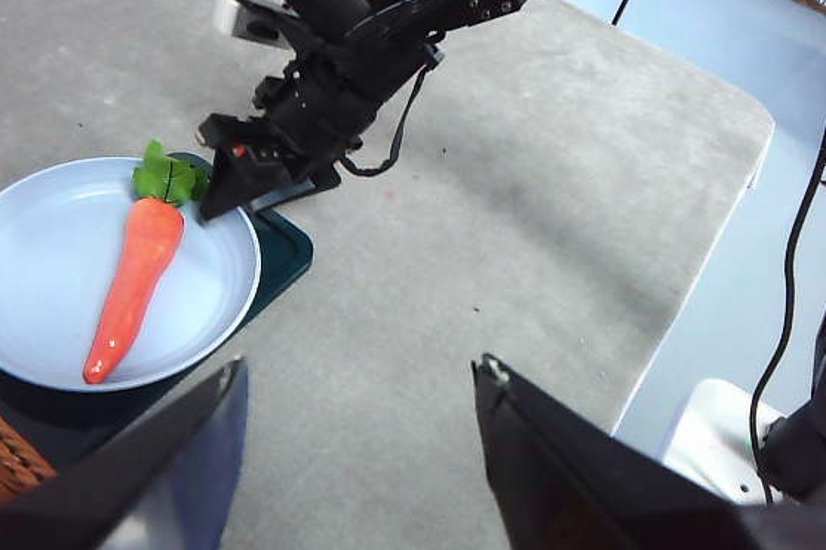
Relative to the camera, the carrot at (x=135, y=279) sits at a depth of forty-seven centimetres.
With respect to the gripper tips, the lateral displacement of the carrot at (x=135, y=279) is sixteen centimetres to the left.
